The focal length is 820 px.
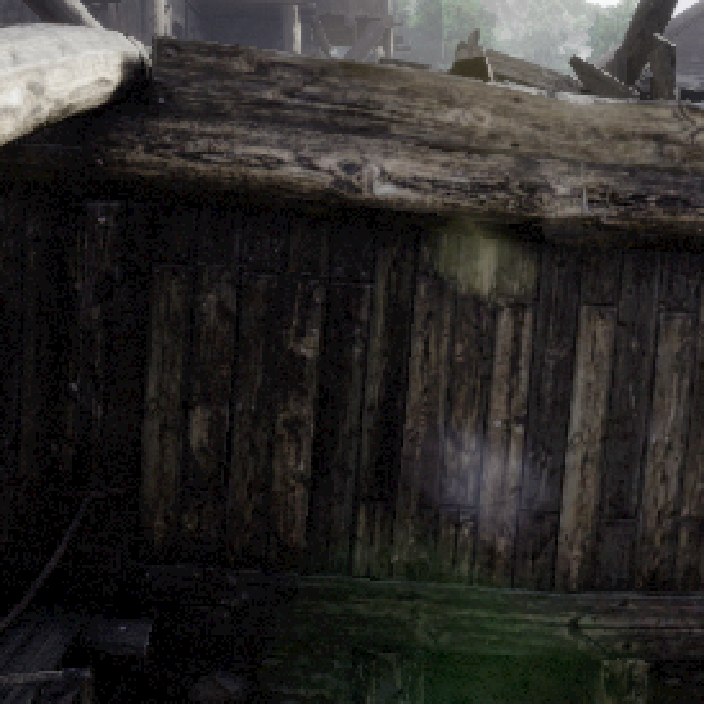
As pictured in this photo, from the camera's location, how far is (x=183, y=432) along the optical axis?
4.79 meters

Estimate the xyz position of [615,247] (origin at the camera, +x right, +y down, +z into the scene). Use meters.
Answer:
(1.52, -0.60, 4.53)

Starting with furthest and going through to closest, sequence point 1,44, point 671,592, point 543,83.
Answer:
point 543,83, point 671,592, point 1,44

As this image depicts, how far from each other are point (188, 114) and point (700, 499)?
3619 mm

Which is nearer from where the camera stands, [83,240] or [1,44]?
[1,44]

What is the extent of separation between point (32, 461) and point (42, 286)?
0.97m

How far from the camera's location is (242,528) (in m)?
4.85

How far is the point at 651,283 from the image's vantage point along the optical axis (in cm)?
455

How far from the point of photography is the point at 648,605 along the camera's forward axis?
15.5 ft

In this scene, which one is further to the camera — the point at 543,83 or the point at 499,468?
the point at 543,83

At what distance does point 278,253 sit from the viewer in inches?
183

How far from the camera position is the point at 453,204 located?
4.45m

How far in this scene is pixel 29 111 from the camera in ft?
11.0

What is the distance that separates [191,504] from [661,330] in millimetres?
2875

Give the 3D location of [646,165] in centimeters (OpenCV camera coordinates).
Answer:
(166, -105, 442)

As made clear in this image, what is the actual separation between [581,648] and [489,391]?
5.48 ft

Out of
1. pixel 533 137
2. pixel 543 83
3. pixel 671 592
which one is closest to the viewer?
pixel 533 137

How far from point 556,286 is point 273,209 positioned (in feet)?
5.34

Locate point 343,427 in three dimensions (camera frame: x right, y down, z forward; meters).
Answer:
(-0.02, 0.43, 4.76)

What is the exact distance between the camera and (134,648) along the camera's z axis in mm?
4638

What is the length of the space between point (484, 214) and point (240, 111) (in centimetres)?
140

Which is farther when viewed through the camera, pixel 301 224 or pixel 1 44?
pixel 301 224

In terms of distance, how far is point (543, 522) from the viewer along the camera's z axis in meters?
4.75
